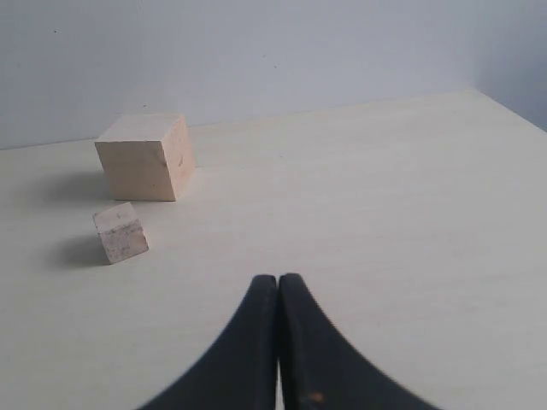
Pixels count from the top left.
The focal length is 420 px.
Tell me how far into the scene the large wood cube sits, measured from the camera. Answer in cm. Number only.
45.6
